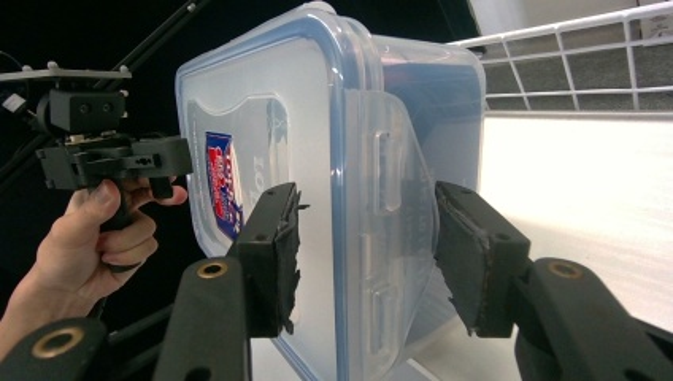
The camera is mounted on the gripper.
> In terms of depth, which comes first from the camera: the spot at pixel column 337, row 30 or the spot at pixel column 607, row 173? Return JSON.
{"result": "spot at pixel column 337, row 30"}
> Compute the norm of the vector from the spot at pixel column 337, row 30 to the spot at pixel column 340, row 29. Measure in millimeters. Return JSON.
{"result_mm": 1}
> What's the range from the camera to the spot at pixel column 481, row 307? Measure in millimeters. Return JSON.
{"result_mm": 74}
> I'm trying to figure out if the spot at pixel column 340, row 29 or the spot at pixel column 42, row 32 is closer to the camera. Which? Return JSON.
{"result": "spot at pixel column 340, row 29"}
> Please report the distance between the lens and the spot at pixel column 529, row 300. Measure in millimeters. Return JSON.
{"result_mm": 66}
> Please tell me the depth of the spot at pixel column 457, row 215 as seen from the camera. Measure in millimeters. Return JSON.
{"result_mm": 85}
